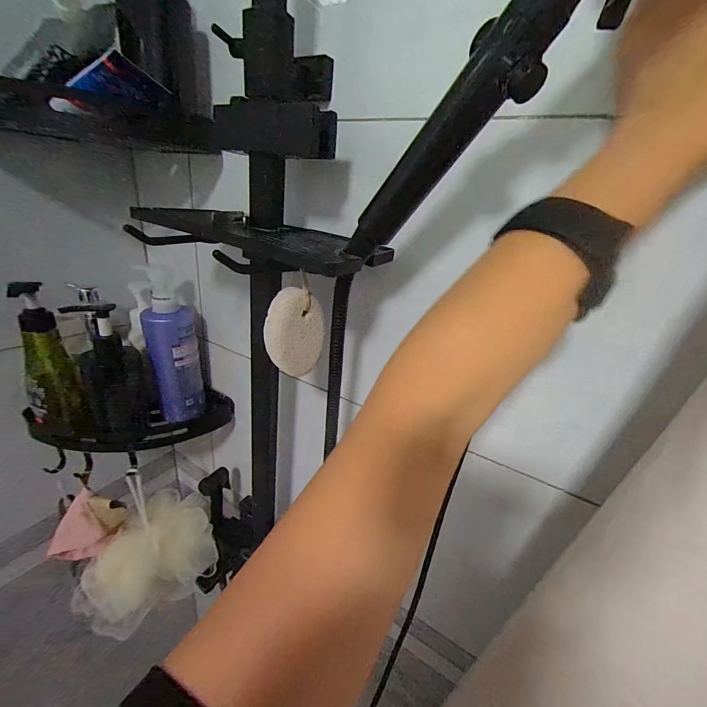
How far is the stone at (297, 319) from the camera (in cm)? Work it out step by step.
Edge pixels: (301, 272), (301, 377)
True size ≈ 9.9 cm
Apparent size = 377 - 272 = 105 px
Focal length ≈ 340 px
Depth = focal length × true size / apparent size = 340 × 9.9 / 105 = 32.1 cm
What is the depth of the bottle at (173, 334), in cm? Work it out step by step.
Edge pixels: (157, 265), (190, 421)
True size ≈ 24.6 cm
Apparent size = √((190 - 157)² + (421 - 265)²) = 159 px
Depth = focal length × true size / apparent size = 340 × 24.6 / 159 = 52.6 cm
